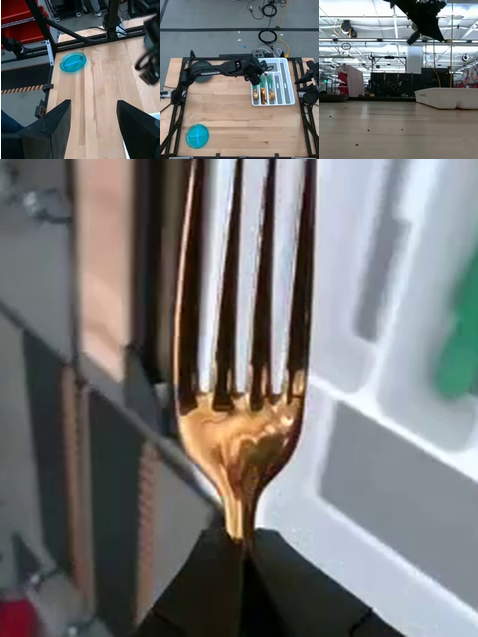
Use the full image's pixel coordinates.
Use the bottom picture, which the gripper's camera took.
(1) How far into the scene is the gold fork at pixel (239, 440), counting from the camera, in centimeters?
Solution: 10.9 cm.
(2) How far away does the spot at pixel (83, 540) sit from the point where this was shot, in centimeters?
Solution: 320.2 cm.
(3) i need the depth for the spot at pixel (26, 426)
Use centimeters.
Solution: 332.0 cm.
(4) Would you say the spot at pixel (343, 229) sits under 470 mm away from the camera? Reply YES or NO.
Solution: YES.
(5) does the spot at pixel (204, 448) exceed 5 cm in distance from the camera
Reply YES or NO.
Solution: YES.
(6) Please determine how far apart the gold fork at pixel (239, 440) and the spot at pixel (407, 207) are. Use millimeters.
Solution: 244 mm.
